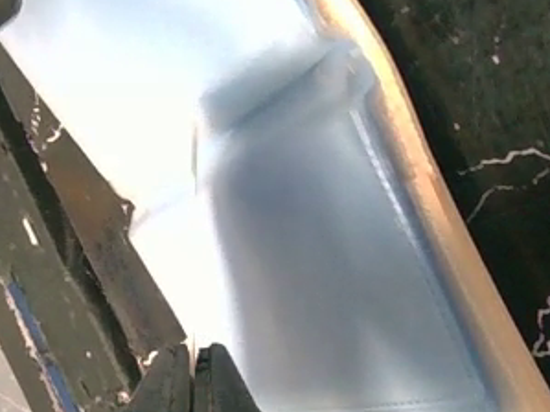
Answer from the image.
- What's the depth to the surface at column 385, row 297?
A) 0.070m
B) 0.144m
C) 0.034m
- B
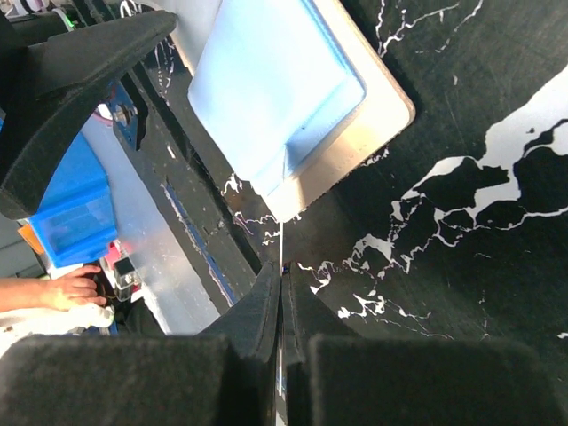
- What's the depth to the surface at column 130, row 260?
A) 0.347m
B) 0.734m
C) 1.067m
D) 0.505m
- B
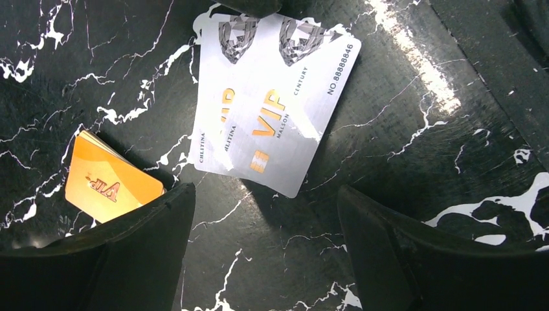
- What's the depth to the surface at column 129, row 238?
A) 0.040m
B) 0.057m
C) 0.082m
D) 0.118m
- C
